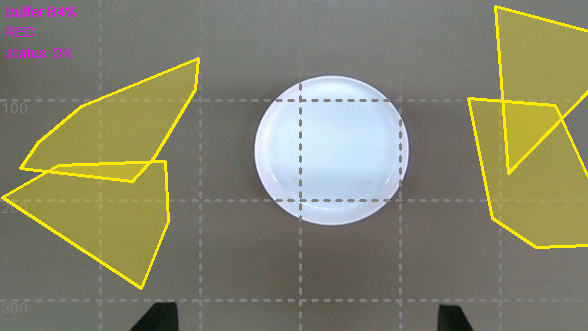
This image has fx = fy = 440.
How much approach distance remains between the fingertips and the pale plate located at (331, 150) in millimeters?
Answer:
387mm.
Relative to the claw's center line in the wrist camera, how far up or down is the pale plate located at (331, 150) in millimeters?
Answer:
Up: 19mm.
